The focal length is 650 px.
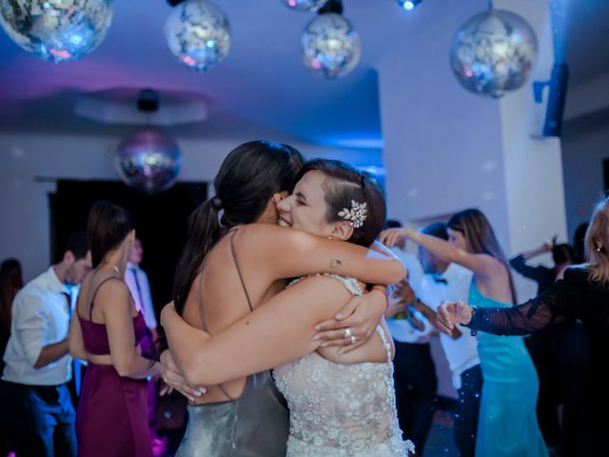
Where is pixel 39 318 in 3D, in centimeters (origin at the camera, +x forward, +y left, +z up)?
(302, 123, -42)

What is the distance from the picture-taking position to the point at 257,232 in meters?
1.32

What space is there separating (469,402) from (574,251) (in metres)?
1.24

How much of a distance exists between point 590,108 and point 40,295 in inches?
205

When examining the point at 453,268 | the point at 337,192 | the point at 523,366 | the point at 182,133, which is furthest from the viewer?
the point at 182,133

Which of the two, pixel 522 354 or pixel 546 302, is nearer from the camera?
pixel 546 302

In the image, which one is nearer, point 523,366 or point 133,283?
point 523,366

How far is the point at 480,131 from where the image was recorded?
14.3 ft

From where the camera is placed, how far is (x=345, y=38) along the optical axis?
333 cm

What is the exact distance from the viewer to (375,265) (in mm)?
1407

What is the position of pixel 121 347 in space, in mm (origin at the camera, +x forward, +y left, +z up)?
(2279, 642, -415)

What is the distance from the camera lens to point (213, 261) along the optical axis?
1355mm

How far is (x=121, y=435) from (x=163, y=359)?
3.16 feet

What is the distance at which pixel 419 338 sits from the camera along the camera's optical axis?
3.88 meters

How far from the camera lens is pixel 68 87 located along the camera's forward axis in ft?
19.4

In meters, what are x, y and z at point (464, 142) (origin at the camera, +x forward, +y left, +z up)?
(4.53, -1.12, 0.60)

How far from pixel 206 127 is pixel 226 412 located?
6.43 metres

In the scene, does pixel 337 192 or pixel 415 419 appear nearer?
pixel 337 192

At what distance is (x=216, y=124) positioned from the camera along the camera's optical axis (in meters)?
7.43

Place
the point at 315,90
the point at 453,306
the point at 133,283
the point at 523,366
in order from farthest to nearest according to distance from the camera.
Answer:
1. the point at 315,90
2. the point at 133,283
3. the point at 523,366
4. the point at 453,306

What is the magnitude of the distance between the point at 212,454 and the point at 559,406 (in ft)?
11.5

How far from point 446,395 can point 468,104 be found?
7.41ft

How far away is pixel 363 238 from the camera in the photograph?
1476mm
